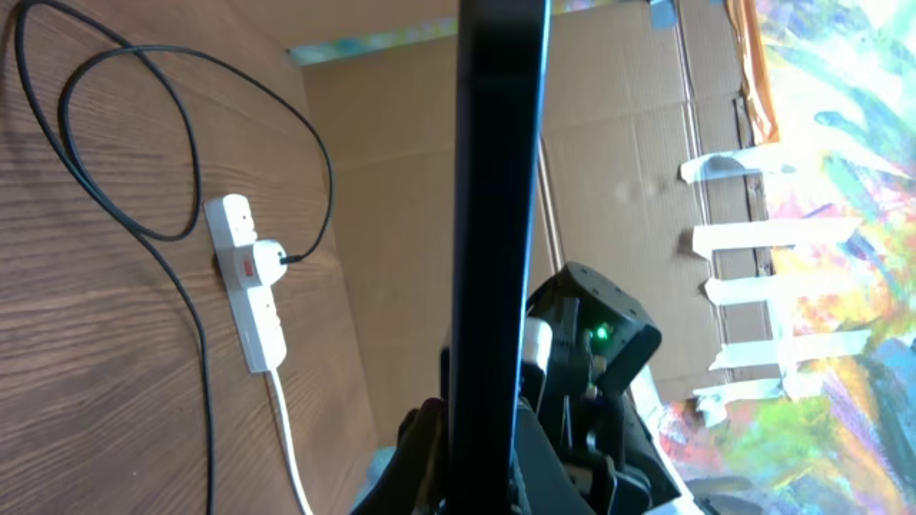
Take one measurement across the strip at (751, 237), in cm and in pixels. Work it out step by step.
True span ≈ 31.7 cm
Edges: (692, 242), (854, 230)
Span in pixels = √((854 − 692)² + (242 − 230)²) = 162 px
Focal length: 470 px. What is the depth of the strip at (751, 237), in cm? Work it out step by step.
Depth = focal length × true span ÷ span in pixels = 470 × 31.7 ÷ 162 = 92.0 cm
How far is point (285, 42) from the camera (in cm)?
82.7
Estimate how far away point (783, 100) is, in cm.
88.7
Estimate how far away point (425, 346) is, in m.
0.969
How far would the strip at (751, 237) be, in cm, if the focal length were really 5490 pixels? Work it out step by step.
Depth = focal length × true span ÷ span in pixels = 5490 × 31.7 ÷ 162 = 1074.3 cm
